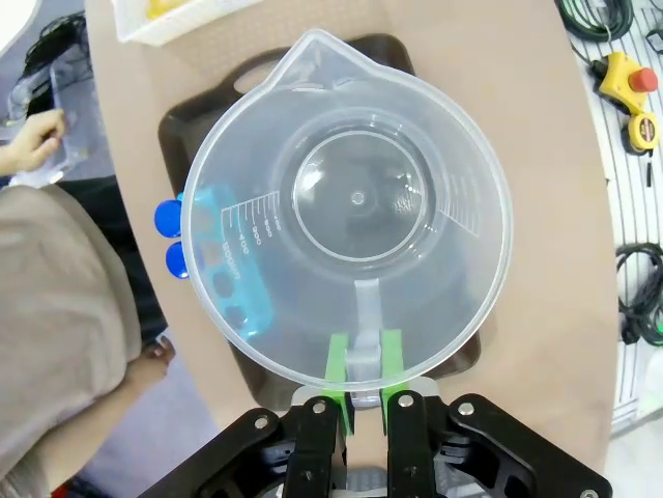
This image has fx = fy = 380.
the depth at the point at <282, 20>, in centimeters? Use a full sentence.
The point at <282, 20> is at a depth of 36.7 centimeters.

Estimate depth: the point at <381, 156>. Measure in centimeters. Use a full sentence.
From where the picture was taken, the point at <381, 156> is about 17.9 centimeters away.

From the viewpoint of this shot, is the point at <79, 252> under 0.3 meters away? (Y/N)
N

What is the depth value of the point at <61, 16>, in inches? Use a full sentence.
The point at <61, 16> is at a depth of 47.4 inches.

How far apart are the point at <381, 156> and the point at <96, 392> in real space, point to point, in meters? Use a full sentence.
The point at <381, 156> and the point at <96, 392> sit about 0.539 meters from each other.

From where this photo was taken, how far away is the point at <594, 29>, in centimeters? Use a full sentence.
The point at <594, 29> is at a depth of 42.1 centimeters.

